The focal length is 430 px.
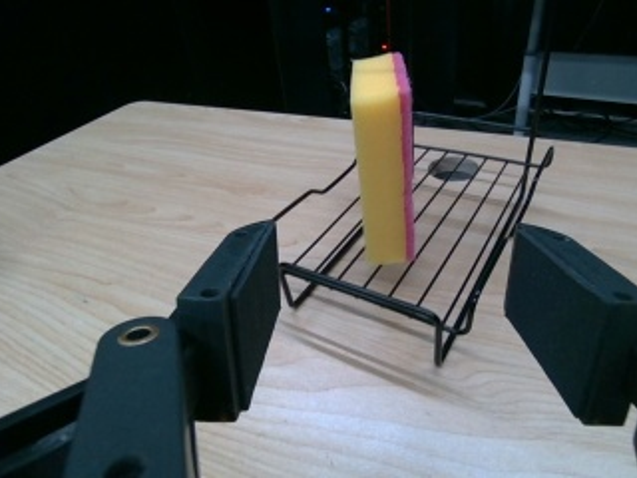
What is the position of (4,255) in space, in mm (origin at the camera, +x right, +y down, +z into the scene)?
(-286, 16, 422)

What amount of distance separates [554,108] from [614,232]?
177.9 centimetres

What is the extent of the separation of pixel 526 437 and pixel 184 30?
1521mm

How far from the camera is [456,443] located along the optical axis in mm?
211

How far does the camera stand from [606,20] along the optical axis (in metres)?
1.423

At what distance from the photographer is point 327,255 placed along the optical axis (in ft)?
1.117

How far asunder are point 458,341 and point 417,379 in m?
0.037

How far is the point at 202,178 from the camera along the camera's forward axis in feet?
1.577

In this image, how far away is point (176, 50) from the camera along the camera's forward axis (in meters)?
1.422

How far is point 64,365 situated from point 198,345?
27.9 cm

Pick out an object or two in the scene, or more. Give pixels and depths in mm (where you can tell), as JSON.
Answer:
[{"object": "wire rack", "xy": [454, 212]}, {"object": "yellow sponge", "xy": [381, 162], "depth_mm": 226}]

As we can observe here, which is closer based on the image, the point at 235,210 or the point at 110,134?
the point at 235,210

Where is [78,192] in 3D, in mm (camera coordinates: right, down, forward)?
(-262, -52, 500)

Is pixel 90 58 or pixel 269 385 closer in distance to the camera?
pixel 269 385

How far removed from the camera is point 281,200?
1.379 feet

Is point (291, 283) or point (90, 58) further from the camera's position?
point (90, 58)

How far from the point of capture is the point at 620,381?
0.068 meters

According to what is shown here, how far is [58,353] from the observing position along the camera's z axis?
30.9 centimetres
